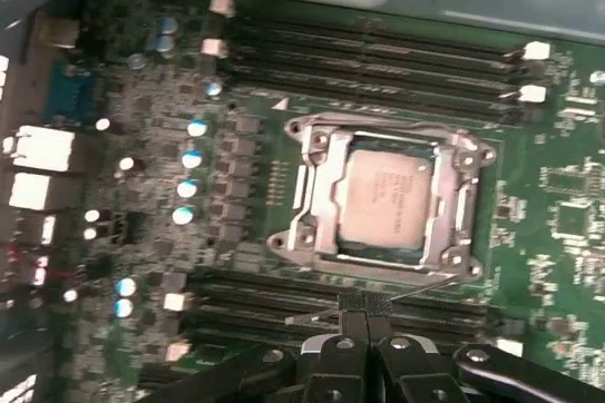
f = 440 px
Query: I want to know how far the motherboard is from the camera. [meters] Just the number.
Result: 0.218
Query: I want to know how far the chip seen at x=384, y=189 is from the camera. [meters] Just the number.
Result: 0.210
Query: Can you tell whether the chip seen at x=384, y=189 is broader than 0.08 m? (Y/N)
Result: N.
